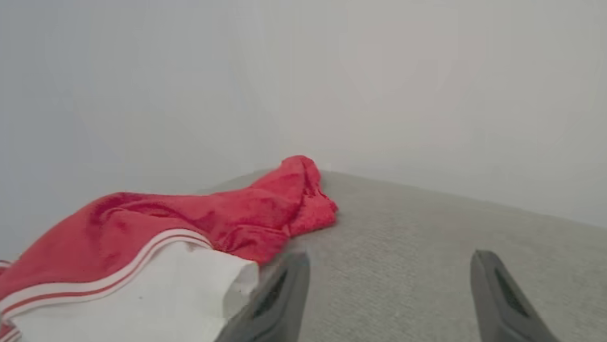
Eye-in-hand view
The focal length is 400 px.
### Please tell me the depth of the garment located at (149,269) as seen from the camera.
30.6 cm

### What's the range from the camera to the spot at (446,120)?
52.6 cm

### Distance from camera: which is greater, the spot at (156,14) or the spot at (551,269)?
The spot at (156,14)

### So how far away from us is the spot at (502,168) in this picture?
48.2 cm

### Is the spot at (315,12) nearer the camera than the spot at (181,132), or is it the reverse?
The spot at (315,12)

